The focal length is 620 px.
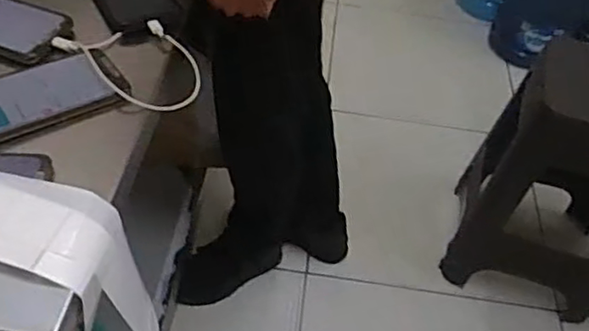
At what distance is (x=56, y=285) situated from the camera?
0.452m

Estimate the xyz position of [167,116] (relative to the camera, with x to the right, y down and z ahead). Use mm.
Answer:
(-265, -100, 1278)

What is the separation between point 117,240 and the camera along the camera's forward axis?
0.517 m

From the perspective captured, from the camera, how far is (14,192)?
1.625 feet

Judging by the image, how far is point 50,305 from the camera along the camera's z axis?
442 millimetres

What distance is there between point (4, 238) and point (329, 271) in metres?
1.065

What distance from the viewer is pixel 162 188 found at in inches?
49.94

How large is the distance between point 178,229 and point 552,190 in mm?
954

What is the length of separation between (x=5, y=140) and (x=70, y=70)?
9.7 centimetres

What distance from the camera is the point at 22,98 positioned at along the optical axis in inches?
22.41

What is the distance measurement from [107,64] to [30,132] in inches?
4.27

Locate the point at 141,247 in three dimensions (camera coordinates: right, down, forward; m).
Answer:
(-0.304, 0.162, 1.206)

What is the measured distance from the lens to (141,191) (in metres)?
1.228

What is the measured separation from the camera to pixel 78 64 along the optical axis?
0.610m

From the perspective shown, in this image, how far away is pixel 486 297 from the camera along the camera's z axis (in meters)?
1.421

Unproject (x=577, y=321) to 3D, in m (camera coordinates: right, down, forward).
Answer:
(0.635, 0.352, 1.393)

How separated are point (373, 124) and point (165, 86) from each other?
1245 mm

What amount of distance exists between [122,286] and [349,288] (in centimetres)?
100.2
